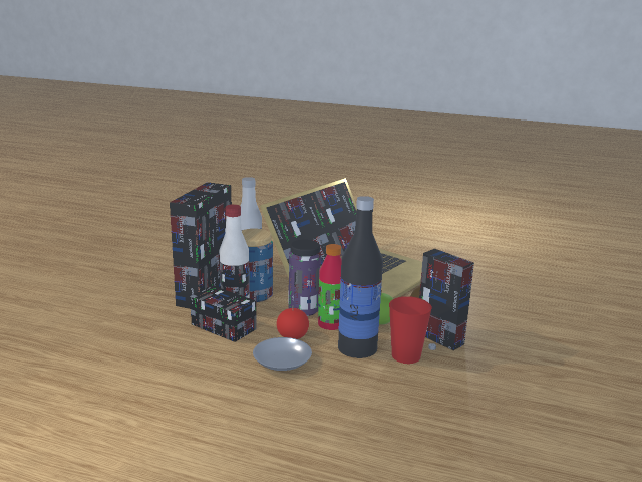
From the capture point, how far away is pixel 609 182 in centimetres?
243.1

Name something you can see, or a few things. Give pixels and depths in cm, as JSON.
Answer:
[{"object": "jar", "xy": [260, 263], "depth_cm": 140.2}, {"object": "box", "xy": [198, 239], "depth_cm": 133.9}, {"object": "bottle", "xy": [360, 287], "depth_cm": 118.1}]

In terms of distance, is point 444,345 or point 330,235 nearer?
point 444,345

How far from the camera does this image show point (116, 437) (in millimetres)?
1002

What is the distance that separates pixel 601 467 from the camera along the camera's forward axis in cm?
96.7

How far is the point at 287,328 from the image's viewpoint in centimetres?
126.0

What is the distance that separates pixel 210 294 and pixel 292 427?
38.4cm

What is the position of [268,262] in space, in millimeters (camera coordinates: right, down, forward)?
(-113, 46, 1415)

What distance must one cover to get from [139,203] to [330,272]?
38.76 inches

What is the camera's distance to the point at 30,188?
2178 millimetres

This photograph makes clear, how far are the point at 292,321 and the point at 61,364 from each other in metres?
0.425

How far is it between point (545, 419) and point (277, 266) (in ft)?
2.500

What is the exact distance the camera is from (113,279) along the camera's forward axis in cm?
153.0

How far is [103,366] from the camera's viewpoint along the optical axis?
1.186 metres

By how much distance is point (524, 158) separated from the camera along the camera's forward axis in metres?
2.748

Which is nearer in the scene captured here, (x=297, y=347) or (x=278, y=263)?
(x=297, y=347)

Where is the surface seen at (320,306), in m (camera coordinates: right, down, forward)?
(-0.001, 0.132, 1.326)
